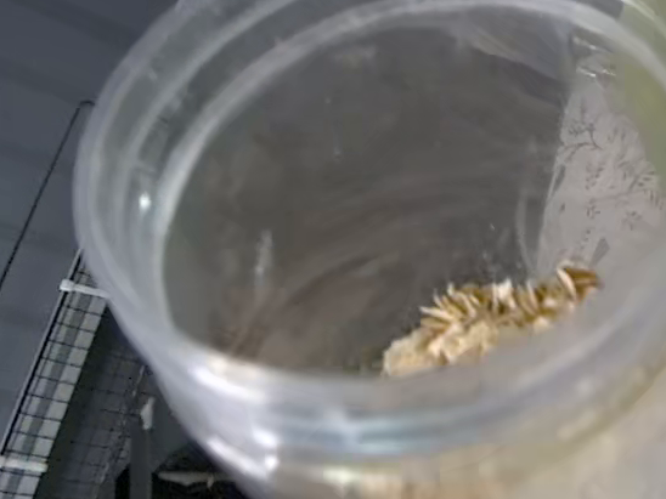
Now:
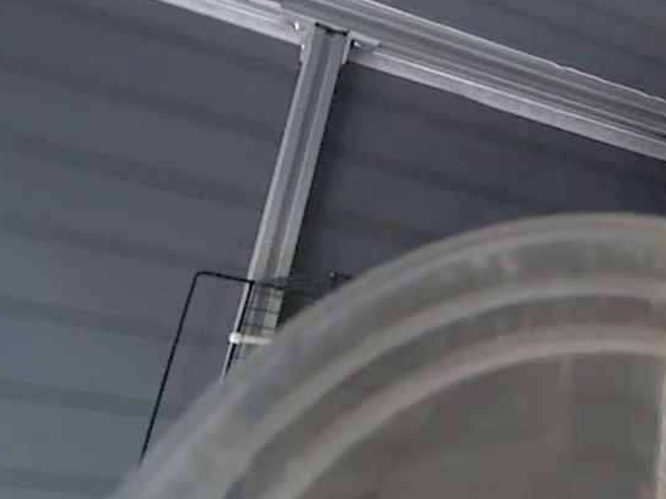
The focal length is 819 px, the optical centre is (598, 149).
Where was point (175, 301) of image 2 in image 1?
[56, 130]
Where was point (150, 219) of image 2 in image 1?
[36, 46]
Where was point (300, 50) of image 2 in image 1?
out of view
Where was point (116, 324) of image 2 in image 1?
out of view
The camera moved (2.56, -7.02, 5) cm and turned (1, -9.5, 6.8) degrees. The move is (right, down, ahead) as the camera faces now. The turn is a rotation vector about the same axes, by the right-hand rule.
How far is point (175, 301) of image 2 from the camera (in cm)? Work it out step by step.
Same point in image 1: (56, 130)
Lens distortion: small, but non-square pixels can throw off triangulation
Estimated depth ~ 65.9 cm
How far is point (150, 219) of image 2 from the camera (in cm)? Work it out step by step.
Same point in image 1: (36, 46)
Lens distortion: small, but non-square pixels can throw off triangulation
Estimated depth ~ 66.6 cm
